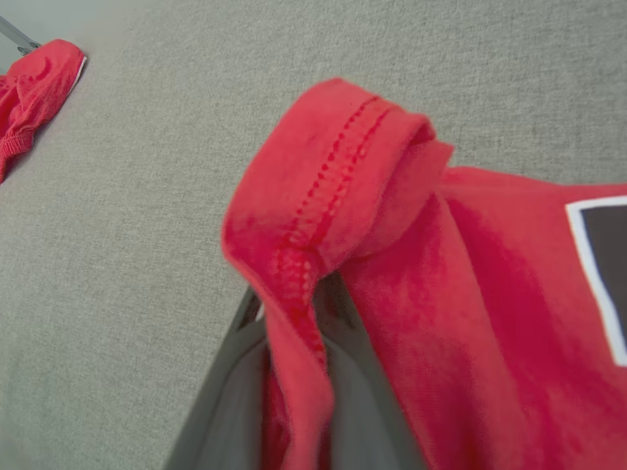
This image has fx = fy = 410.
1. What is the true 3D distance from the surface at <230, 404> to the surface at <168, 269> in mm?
185mm.
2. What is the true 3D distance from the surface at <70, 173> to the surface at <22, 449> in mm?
215mm.
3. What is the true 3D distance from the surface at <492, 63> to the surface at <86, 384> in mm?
285mm.
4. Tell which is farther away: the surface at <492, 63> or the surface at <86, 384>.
The surface at <86, 384>.
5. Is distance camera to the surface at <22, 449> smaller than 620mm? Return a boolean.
True
